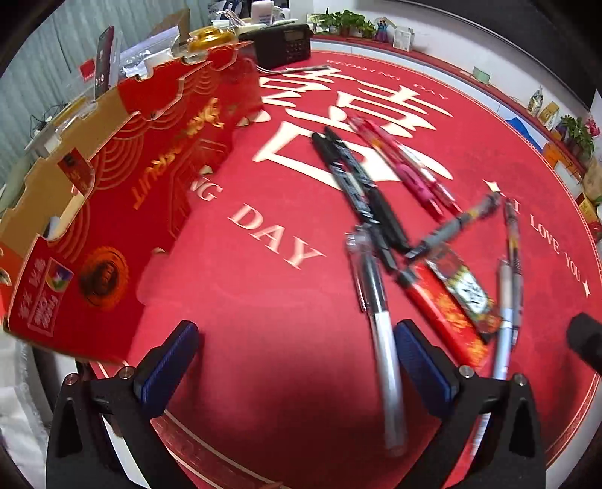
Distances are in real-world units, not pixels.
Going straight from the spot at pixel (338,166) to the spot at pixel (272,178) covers 5.0 centimetres.
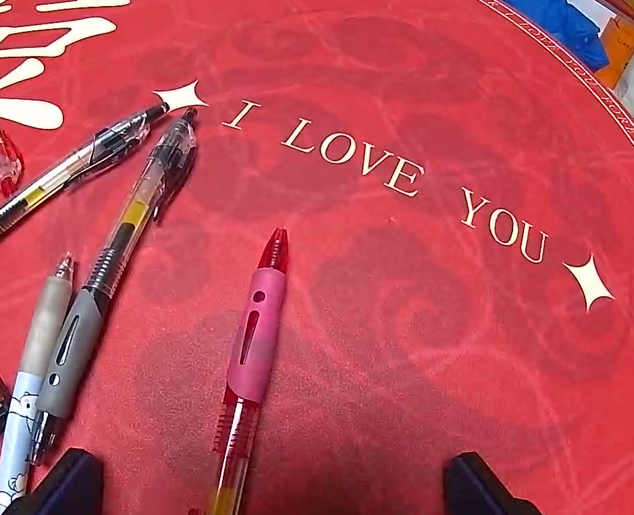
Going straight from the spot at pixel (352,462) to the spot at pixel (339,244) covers 7.1 centimetres.
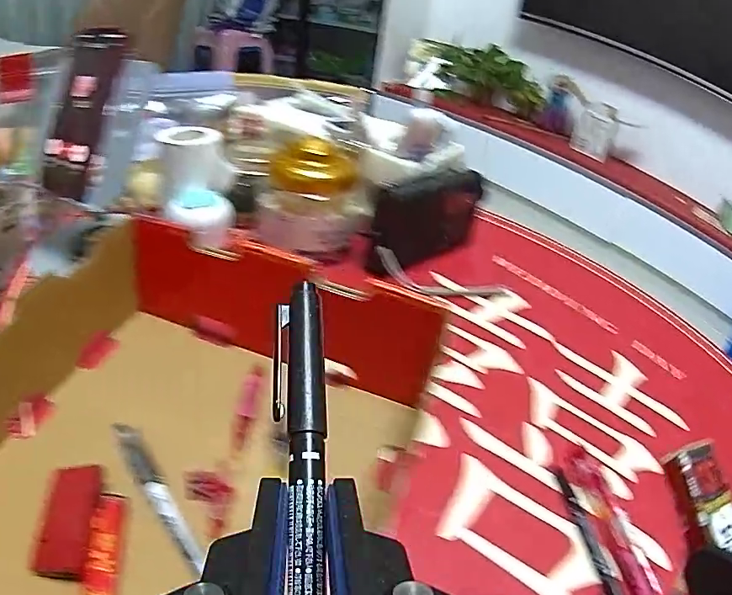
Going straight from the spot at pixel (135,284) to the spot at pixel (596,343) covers 43.3 centimetres.
